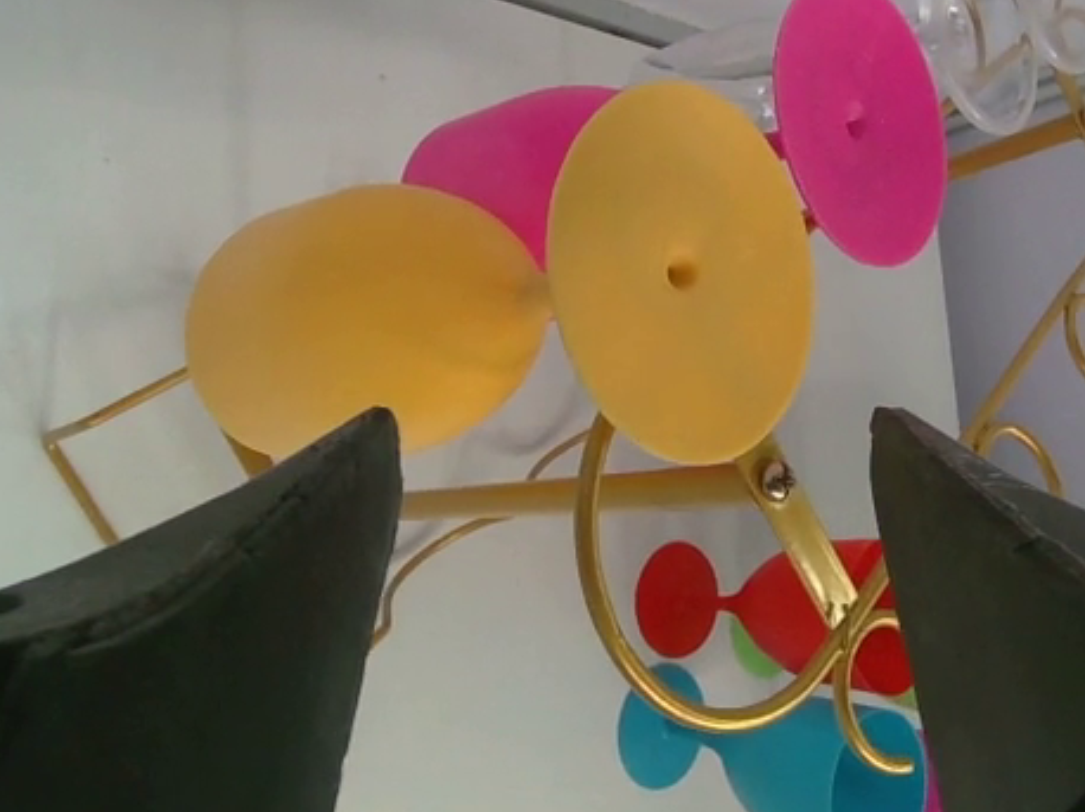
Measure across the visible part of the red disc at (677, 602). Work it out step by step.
True size ≈ 7.4 cm
Edges: (677, 543), (677, 656)
Apparent size = 656 - 543 = 113 px
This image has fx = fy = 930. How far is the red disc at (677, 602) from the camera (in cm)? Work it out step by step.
Depth = focal length · true size / apparent size = 930 · 7.4 / 113 = 60.9 cm
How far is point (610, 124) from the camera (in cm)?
17.1
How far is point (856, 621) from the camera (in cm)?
20.4
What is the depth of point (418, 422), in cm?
23.5
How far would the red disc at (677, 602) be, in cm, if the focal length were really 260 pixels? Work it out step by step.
Depth = focal length · true size / apparent size = 260 · 7.4 / 113 = 17.0 cm
